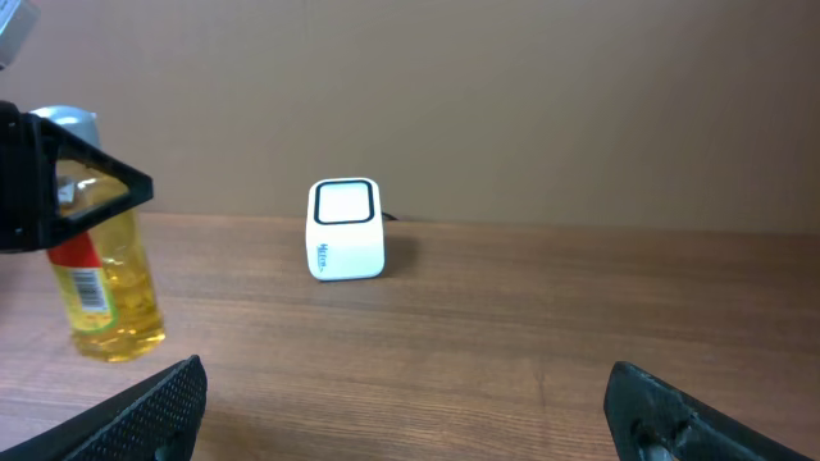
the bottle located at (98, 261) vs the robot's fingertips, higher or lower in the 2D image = higher
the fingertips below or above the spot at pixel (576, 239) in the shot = below
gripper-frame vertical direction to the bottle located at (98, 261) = down
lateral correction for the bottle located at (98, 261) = left
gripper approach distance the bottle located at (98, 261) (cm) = 14.0
